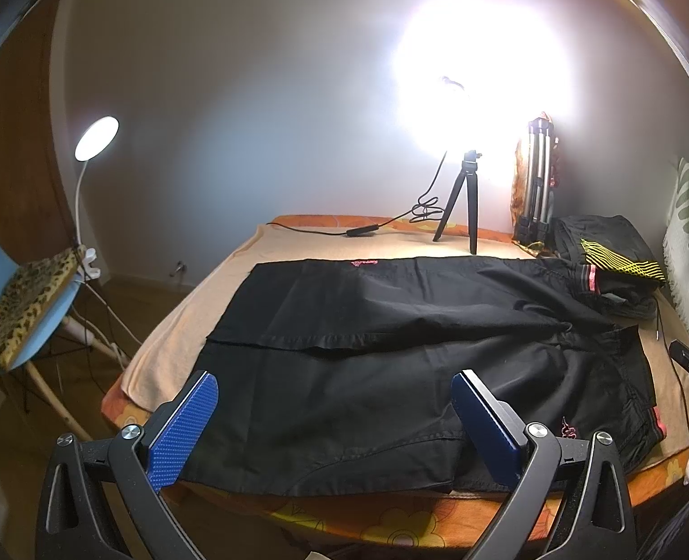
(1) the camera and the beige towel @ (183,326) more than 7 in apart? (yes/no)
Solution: yes
